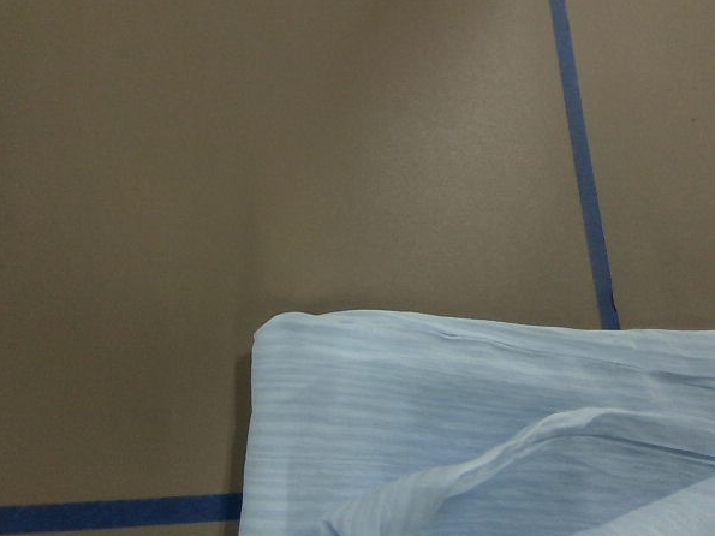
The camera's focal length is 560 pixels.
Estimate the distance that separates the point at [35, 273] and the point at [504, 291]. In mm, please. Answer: approx. 204mm
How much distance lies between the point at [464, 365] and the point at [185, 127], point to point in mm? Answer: approx. 164mm
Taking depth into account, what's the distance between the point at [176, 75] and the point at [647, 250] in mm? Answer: approx. 247mm
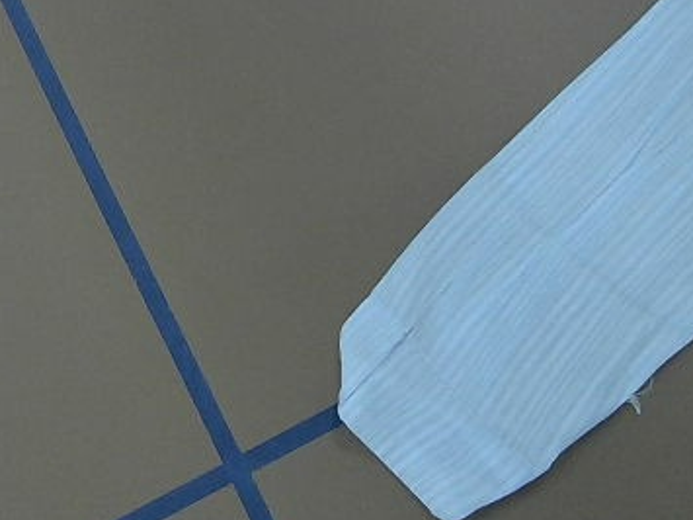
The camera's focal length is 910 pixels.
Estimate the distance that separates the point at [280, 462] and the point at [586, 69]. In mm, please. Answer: approx. 244mm
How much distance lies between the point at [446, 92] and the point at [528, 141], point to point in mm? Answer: approx. 47mm
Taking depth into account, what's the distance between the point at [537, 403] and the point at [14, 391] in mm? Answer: approx. 252mm
